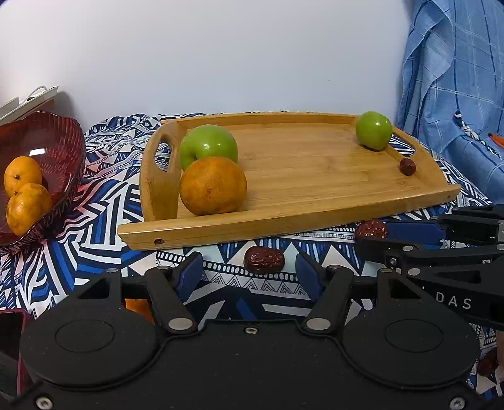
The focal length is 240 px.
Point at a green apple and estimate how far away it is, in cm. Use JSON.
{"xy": [209, 140], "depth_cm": 20.1}
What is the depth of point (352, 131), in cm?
37.0
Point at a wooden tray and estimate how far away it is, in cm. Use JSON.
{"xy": [310, 177], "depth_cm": 24.6}
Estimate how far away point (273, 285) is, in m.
0.154
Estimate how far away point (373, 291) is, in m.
0.085
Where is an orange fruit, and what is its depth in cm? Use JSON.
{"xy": [212, 184], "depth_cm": 15.6}
